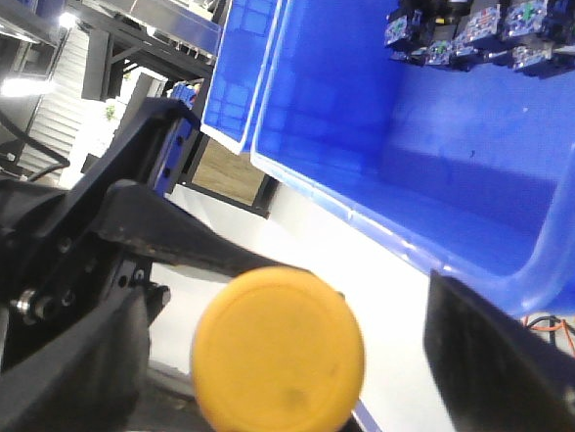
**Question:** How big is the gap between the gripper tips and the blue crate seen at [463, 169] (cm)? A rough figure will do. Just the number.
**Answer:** 38

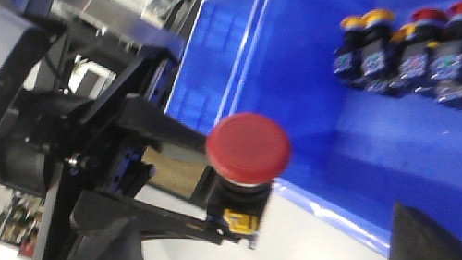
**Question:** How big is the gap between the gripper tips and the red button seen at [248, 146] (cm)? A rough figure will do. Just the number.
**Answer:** 9

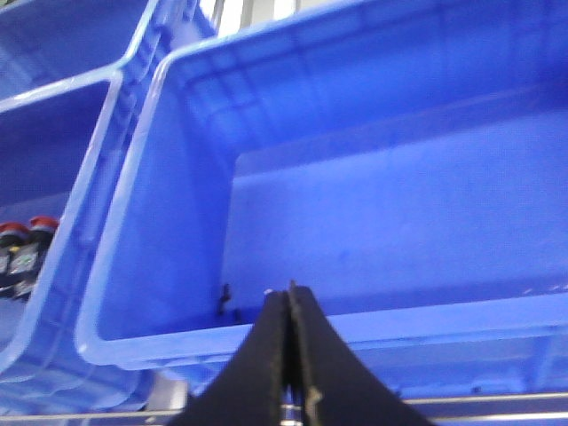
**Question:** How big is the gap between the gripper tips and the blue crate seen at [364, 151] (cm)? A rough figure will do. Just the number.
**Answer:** 41

